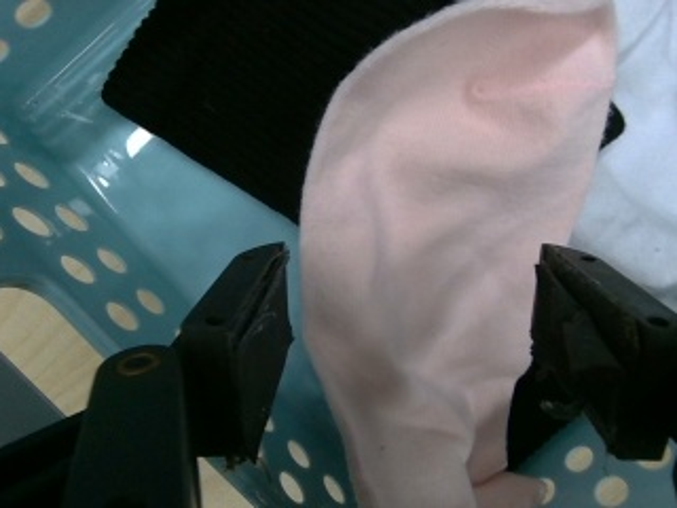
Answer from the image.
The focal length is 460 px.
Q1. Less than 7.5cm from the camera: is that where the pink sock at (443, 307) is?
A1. Nope.

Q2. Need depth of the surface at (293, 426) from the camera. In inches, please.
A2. 5.7in.

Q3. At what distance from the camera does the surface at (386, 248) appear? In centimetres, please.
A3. 11.9cm.

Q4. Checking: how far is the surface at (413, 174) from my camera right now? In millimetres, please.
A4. 117mm.

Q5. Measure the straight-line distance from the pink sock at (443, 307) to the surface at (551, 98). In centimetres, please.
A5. 6.1cm.

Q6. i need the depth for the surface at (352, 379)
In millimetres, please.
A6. 99mm.

